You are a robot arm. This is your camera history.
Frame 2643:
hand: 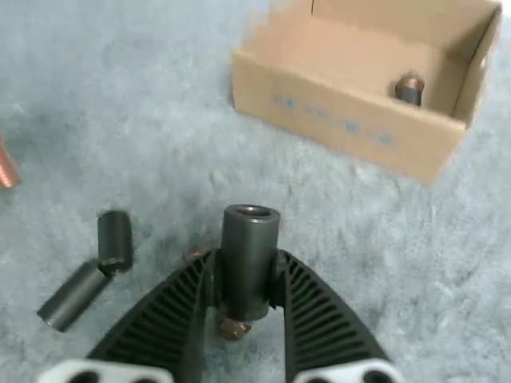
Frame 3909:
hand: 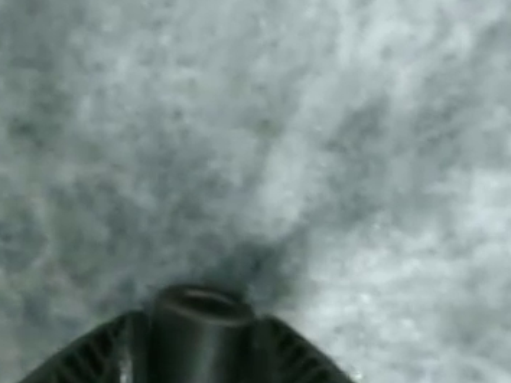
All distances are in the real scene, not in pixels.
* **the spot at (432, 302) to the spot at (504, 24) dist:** 4.4 cm
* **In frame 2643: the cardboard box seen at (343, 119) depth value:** 22.7 cm
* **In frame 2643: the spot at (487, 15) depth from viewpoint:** 27.3 cm
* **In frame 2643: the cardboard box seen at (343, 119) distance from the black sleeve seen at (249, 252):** 14.0 cm
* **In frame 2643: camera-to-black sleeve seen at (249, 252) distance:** 11.6 cm
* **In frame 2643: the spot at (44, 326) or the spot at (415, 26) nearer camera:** the spot at (44, 326)
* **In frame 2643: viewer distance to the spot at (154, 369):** 7.4 cm
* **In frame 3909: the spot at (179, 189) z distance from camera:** 11.1 cm
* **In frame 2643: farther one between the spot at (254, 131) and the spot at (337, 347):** the spot at (254, 131)
